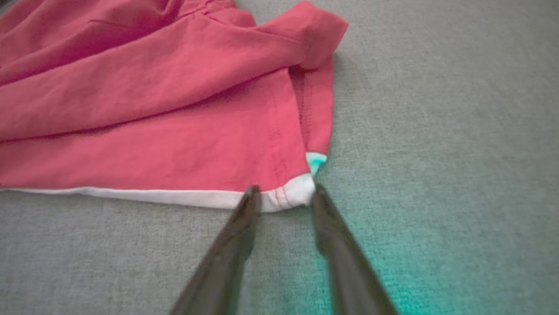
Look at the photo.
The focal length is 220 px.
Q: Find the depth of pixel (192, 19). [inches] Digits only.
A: 5.3
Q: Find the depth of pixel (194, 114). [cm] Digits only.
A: 12.8
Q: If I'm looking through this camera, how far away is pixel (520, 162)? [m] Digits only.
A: 0.100
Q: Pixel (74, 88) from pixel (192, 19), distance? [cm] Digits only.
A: 7.5
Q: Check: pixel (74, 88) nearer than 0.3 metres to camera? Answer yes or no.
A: Yes.
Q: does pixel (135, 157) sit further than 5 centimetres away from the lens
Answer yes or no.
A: Yes.
